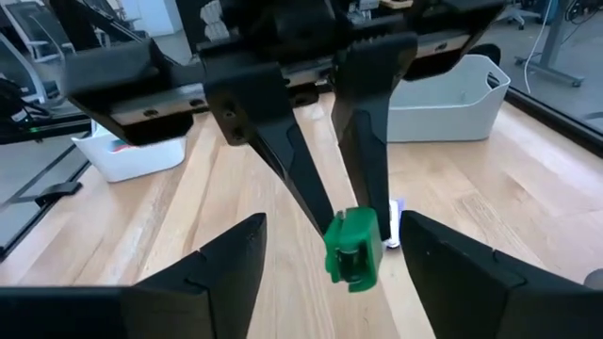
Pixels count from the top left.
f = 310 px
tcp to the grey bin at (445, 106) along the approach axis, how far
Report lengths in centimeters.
30.8 cm
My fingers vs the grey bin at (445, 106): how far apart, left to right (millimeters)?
175 mm right
